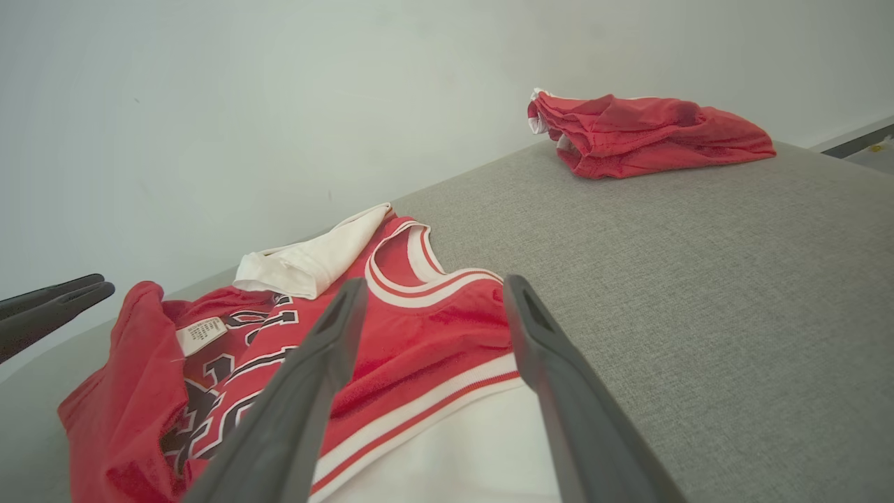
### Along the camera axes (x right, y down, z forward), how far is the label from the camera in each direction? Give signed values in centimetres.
(-18.7, 4.4, 24.7)

